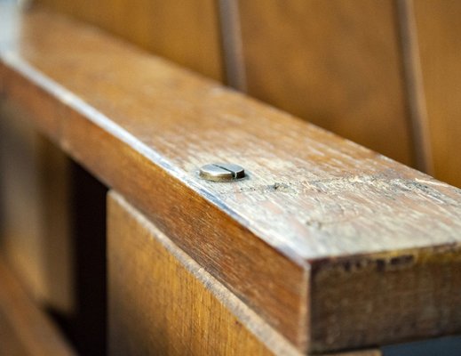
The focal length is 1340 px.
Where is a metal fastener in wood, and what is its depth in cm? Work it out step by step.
Location: (222, 172)
Endpoints: (199, 172), (244, 172)
Apparent size = 244 − 199 = 45 px
True size ≈ 1.3 cm
Distance = focal length × true size ÷ apparent size = 1340 × 1.3 ÷ 45 = 38.7 cm
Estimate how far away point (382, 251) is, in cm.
32.2
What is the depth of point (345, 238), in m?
0.329
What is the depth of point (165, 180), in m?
0.394
